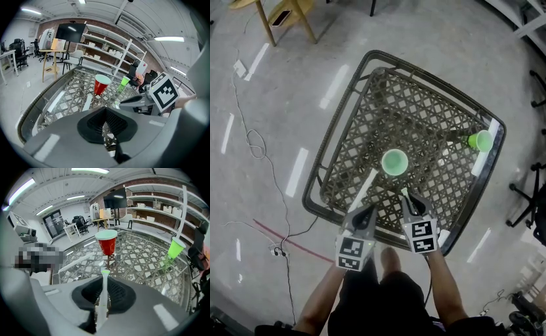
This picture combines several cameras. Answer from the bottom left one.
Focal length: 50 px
Q: am i right that the red cup at pixel (106,243) is further from camera than the spot at (63,220)
(yes/no)
A: no
Q: From where the camera stands, is the spot at (78,214) or the spot at (149,271) closer?
A: the spot at (149,271)
Q: distance camera the spot at (142,228)
A: 184.7 centimetres
Q: Compare the depth of the spot at (119,255) and the spot at (111,244). Which is farther?
A: the spot at (119,255)
Q: Say the depth of the spot at (104,233).
A: 17.5 centimetres
Q: How far is the spot at (149,271) from the red cup at pixel (106,243)?
A: 17.7 centimetres
